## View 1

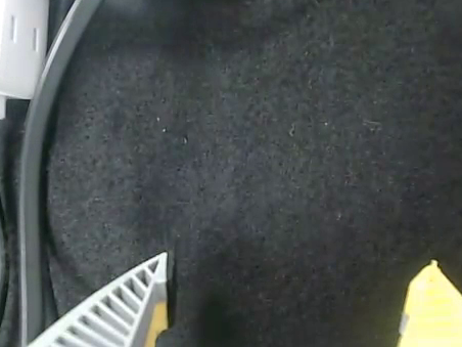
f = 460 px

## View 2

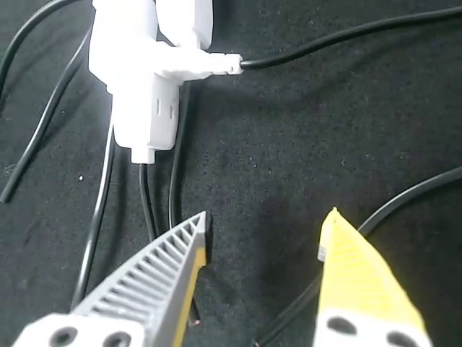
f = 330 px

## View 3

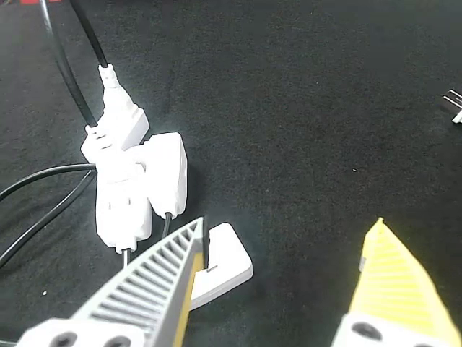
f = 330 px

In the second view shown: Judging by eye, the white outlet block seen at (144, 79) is 14.5 centimetres from the camera.
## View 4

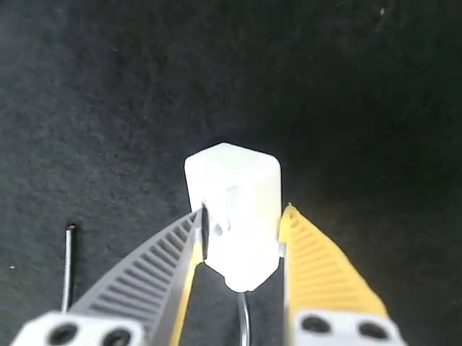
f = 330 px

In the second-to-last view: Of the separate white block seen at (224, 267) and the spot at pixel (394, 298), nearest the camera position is the spot at pixel (394, 298).
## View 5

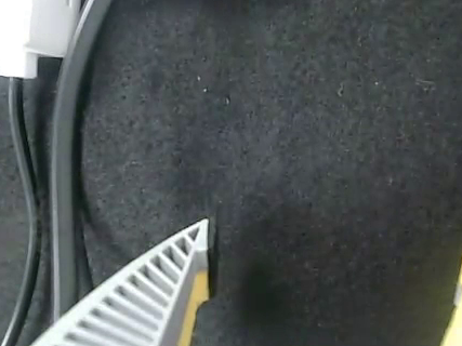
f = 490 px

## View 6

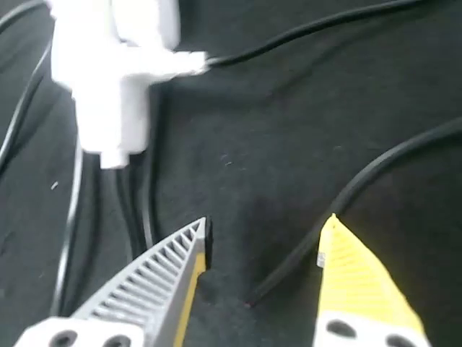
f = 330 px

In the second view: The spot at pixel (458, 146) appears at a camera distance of 13.6 centimetres.
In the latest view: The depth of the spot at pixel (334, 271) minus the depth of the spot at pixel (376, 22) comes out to -5.7 centimetres.
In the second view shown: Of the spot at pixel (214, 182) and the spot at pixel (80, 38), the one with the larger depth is the spot at pixel (80, 38).
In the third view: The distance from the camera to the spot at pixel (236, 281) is 17.4 centimetres.
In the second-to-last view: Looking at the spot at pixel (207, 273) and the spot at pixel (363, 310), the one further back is the spot at pixel (363, 310).
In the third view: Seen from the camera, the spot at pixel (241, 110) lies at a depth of 26.0 centimetres.
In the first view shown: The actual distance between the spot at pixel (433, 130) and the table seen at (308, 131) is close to 3.6 centimetres.
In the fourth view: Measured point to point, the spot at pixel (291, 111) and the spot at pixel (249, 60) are 2.0 centimetres apart.
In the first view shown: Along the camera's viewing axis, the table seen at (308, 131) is 14.4 centimetres out.
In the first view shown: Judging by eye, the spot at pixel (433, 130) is 14.3 centimetres from the camera.
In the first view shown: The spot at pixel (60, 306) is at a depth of 13.9 centimetres.
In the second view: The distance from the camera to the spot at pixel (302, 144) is 15.3 centimetres.
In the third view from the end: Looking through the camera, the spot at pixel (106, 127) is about 9.8 centimetres away.
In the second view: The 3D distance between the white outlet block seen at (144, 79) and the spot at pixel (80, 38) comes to 8.9 centimetres.
